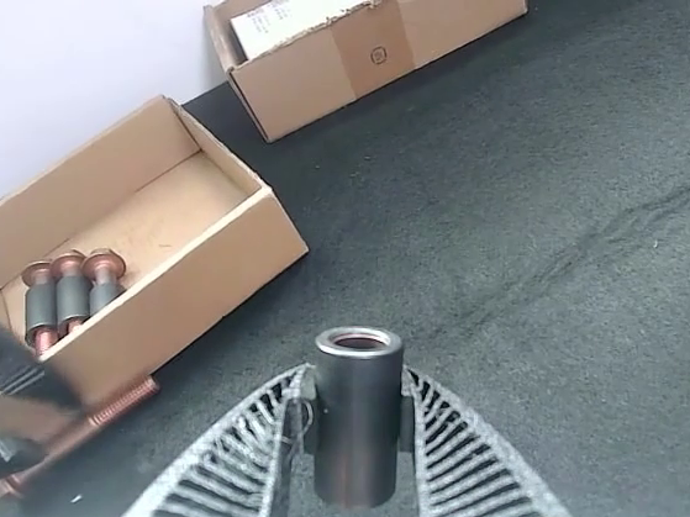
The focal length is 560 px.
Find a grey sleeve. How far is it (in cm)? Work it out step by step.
Location: (356, 418)
Edges: (355, 327), (355, 508)
Span in the image = 508 - 327 = 181 px
Actual span ≈ 4.0 cm
Depth = focal length · actual span / span in the image = 560 · 4.0 / 181 = 12.4 cm
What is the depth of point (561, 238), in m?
0.24
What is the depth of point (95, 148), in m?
0.34
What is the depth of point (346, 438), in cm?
12.1
